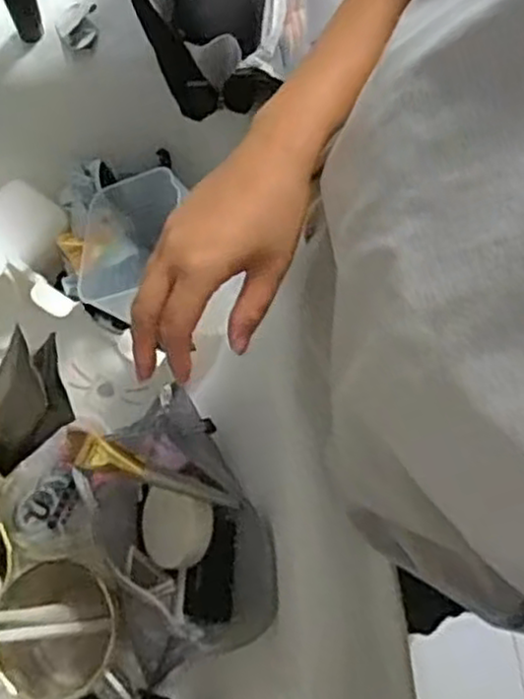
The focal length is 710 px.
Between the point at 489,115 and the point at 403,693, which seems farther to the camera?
the point at 403,693

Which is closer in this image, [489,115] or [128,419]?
[489,115]

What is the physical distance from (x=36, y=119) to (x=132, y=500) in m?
0.34

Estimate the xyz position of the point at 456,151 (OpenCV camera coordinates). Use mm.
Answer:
(71, -73, 259)

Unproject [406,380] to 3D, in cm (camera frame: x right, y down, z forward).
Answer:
(5.3, 0.9, 28.4)

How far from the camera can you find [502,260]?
0.787ft

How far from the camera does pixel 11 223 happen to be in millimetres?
601

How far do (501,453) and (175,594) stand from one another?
407 mm

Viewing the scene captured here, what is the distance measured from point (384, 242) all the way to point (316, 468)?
0.23 metres

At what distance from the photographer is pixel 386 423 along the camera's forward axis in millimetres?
309

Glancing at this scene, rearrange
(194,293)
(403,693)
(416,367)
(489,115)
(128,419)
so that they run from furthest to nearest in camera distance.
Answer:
(128,419) → (403,693) → (194,293) → (416,367) → (489,115)

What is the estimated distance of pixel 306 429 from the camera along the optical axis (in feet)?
1.60

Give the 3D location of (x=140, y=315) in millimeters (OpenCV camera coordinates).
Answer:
(-67, -20, 395)

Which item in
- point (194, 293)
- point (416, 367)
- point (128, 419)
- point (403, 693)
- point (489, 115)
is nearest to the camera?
point (489, 115)

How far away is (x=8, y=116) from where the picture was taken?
59.0cm

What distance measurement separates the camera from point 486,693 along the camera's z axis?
134.7 centimetres

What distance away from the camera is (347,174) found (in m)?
0.32

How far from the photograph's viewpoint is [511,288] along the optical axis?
0.782 ft

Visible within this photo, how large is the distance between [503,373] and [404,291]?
0.05m

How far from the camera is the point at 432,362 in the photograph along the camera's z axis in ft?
0.88

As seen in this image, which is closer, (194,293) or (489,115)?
(489,115)

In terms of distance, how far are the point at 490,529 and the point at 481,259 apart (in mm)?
96

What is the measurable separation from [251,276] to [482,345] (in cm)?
16.5
